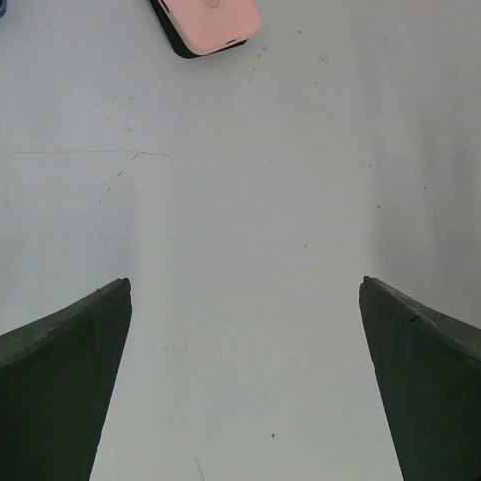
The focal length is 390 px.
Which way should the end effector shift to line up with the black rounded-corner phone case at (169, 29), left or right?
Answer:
left
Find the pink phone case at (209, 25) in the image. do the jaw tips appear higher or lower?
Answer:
Lower.
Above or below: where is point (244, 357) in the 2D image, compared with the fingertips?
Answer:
Below.
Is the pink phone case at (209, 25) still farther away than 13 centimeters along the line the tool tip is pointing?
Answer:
Yep.
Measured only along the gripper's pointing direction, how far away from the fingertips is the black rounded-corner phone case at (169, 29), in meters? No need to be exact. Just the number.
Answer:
0.28
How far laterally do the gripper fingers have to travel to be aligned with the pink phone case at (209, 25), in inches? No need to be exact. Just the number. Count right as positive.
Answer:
-1
